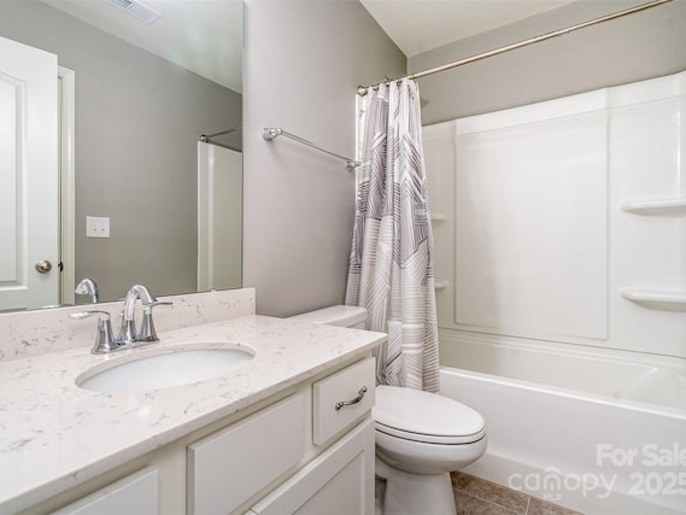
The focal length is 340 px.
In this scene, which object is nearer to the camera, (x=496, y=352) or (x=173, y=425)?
(x=173, y=425)

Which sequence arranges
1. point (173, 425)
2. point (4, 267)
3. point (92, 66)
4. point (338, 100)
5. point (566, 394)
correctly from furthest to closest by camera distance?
point (338, 100) > point (566, 394) > point (92, 66) > point (4, 267) > point (173, 425)

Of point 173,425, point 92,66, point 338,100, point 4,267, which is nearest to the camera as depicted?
point 173,425

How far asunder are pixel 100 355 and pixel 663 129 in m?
2.59

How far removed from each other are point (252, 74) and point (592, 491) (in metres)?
2.10

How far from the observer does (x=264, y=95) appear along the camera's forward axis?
1366 mm

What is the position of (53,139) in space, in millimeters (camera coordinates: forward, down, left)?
(804, -281, 689)

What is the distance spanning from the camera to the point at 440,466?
1.13m

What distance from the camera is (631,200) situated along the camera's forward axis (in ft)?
6.17

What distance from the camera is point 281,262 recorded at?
4.77 ft

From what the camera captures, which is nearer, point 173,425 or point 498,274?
point 173,425

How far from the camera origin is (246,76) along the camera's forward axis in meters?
1.30

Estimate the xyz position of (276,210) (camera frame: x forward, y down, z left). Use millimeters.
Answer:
(1425, -195, 277)

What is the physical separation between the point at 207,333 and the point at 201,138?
648 mm

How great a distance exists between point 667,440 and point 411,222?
1224 mm

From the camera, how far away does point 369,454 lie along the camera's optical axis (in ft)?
3.10

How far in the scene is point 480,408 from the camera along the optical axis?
5.18 ft

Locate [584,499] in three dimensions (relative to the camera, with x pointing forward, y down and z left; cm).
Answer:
(139, 96, -95)

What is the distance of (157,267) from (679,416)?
182 centimetres

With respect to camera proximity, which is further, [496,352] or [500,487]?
[496,352]

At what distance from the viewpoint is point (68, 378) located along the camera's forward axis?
64 cm

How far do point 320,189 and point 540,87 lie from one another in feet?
5.18

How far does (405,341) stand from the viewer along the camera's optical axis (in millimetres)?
1610
